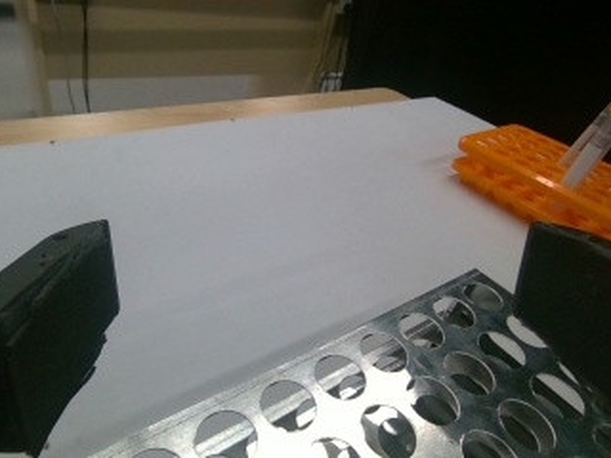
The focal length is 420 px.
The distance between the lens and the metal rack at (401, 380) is 15.3 cm.
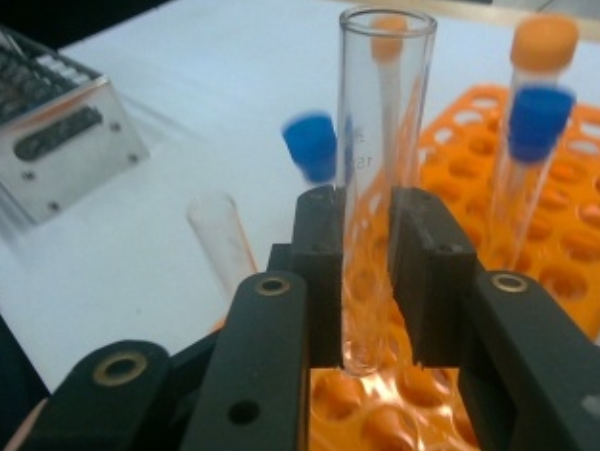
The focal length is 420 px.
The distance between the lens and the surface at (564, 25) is 13.7 cm.
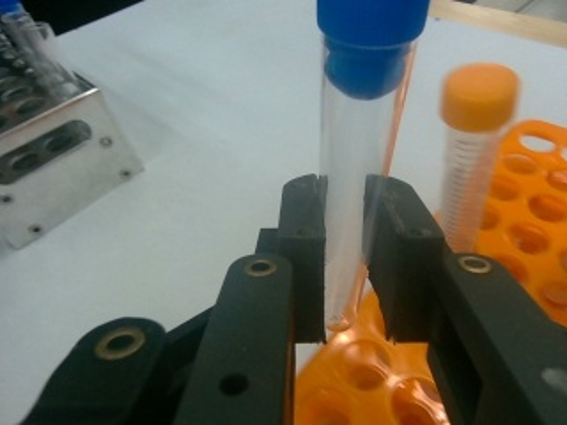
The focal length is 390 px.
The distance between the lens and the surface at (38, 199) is 27.0 cm.
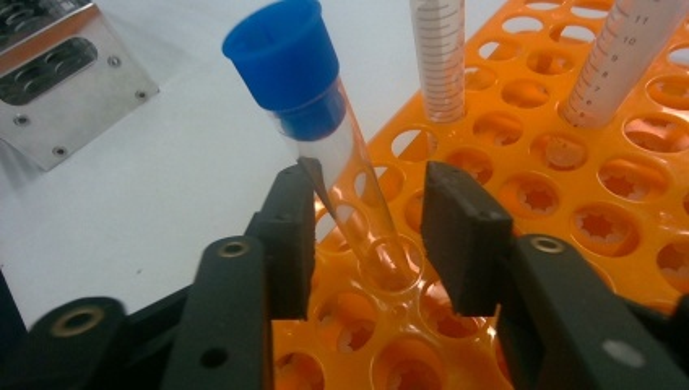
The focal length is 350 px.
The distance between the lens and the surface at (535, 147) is 12.8 cm.
